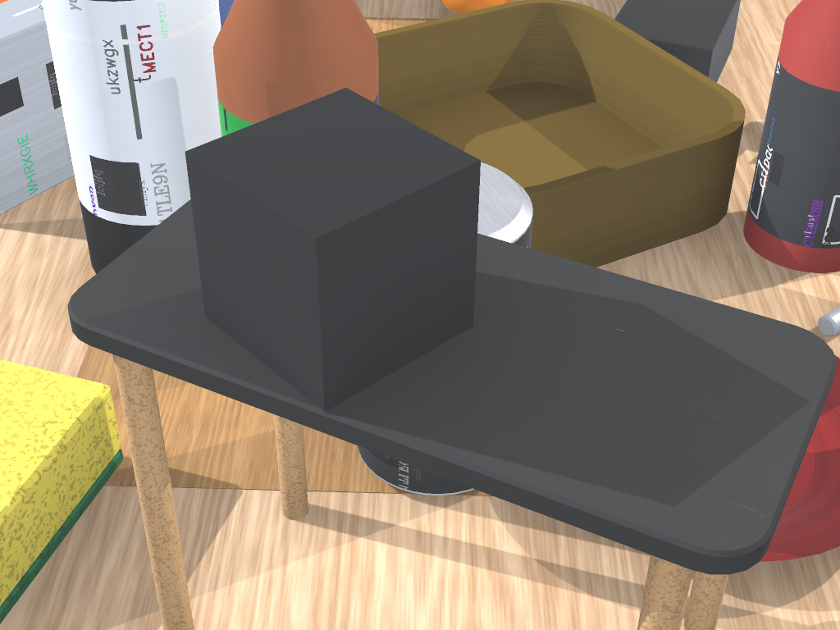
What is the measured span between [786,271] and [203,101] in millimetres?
298

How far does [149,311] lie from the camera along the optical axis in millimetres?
345

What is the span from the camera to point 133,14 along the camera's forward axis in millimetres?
512

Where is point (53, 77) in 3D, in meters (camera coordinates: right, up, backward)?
(-0.192, 0.125, -0.648)

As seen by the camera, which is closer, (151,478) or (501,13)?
(151,478)

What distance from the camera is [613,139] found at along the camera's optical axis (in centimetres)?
71.7

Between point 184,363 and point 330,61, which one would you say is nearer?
point 184,363

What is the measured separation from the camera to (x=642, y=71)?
0.71m

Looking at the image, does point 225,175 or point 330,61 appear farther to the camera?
point 330,61

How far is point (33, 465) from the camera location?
0.45 m

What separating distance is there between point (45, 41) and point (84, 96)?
0.12 metres

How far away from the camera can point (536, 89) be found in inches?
30.17

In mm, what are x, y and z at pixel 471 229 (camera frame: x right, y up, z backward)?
(13, 22, -319)

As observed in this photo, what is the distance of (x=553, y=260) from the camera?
14.43 inches

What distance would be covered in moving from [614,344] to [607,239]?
0.932ft

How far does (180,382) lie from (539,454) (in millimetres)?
281

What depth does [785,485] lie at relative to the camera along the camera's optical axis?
0.29m
